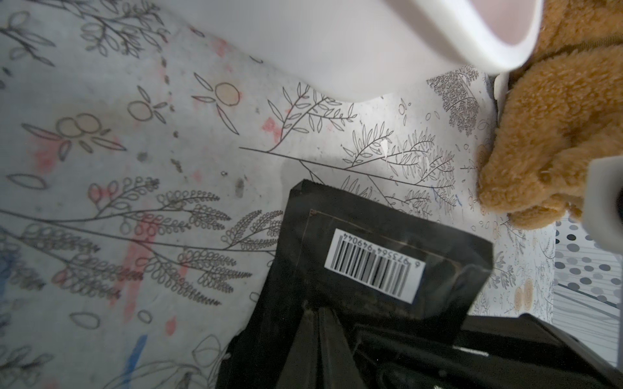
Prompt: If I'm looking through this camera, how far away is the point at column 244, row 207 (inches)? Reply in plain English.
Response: I'd say 3.3 inches.

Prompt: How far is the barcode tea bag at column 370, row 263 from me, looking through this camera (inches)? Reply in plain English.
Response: I'd say 3.3 inches.

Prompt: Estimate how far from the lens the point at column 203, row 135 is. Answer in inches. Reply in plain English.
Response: Estimated at 3.0 inches.

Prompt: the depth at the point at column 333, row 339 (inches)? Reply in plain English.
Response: Its depth is about 2.9 inches.

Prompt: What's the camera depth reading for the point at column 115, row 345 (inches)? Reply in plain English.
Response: It's about 2.5 inches away.

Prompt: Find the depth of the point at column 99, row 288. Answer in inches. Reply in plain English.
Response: Approximately 2.4 inches.

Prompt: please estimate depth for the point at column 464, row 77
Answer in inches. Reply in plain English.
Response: About 7.3 inches.

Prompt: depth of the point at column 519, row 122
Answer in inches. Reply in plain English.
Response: Depth: 7.4 inches.

